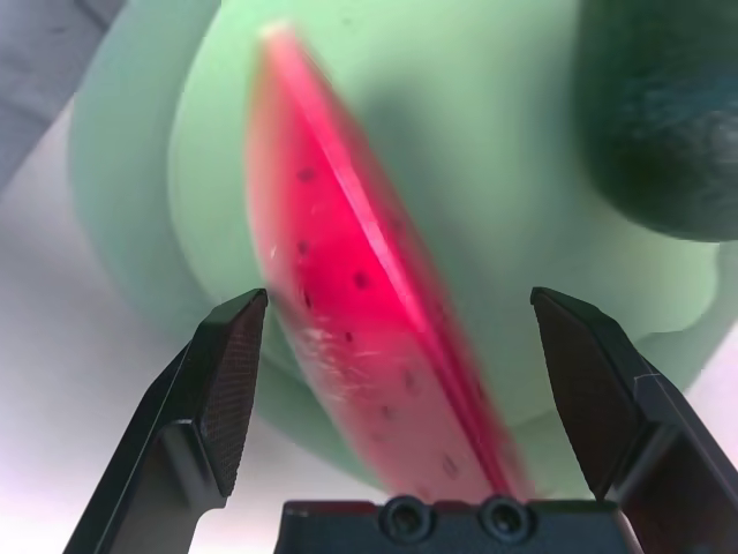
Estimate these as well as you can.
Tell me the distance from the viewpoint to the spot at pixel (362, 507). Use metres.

0.062 metres

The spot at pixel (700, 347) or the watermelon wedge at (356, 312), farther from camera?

the spot at pixel (700, 347)

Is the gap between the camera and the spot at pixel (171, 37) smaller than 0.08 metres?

no

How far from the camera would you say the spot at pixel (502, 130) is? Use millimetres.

144 millimetres

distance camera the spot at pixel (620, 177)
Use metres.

0.120 metres

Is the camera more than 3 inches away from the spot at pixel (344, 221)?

yes

